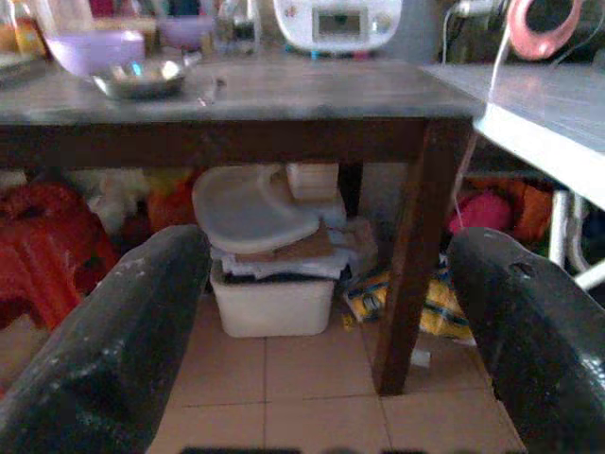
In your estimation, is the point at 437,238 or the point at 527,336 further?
the point at 437,238

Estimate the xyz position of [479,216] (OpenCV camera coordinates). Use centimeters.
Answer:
(42.8, -2.5, 94.6)

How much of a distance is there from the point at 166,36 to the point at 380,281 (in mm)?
815

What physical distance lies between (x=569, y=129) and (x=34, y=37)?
902 millimetres

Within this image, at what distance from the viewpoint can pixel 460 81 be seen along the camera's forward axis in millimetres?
669

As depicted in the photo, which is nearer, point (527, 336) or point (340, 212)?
point (527, 336)

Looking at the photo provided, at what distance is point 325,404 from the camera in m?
0.936

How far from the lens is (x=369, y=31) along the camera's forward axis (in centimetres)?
84.9

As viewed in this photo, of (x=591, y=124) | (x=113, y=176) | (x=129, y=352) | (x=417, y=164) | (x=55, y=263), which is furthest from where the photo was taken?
(x=113, y=176)

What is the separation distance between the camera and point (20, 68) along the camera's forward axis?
2.113 ft

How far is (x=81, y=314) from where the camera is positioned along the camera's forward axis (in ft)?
0.209

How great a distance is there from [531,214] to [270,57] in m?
0.720

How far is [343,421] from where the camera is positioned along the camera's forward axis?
0.904 meters

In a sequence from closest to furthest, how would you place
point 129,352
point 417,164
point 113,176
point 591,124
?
point 129,352
point 591,124
point 417,164
point 113,176

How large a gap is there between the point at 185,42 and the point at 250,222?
45.6cm

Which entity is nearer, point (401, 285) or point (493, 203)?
point (401, 285)

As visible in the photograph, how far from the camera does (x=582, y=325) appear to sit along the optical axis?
0.204ft

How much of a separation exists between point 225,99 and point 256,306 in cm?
62.1

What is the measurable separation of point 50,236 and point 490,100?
0.812m

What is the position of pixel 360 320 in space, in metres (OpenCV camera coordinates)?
(0.158, 0.270, 1.110)

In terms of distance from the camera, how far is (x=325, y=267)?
1007 millimetres

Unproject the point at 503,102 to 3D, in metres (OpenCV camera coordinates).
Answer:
(0.281, -0.176, 0.546)

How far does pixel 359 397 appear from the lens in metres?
0.957
